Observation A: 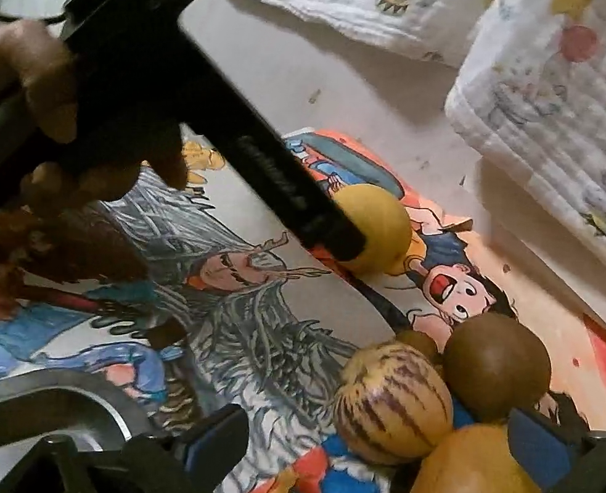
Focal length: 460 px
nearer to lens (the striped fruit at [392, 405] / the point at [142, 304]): striped fruit at [392, 405]
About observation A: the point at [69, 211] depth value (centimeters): 24.6
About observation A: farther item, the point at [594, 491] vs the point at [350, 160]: point at [350, 160]
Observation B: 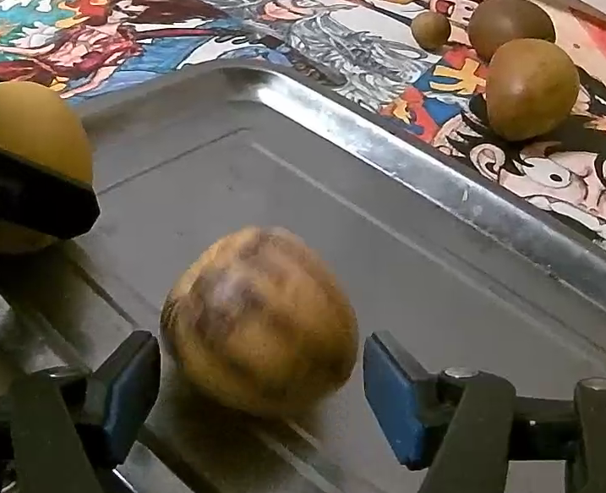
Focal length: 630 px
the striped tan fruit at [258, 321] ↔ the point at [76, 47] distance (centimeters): 25.8
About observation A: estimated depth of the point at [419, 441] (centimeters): 17.0
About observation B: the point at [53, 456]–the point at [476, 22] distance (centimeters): 42.4
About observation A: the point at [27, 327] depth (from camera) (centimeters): 18.9
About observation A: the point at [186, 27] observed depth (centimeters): 64.0
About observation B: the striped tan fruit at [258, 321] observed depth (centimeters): 15.3
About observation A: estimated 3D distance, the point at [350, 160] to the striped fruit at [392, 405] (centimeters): 28.5
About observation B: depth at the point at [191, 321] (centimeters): 15.8
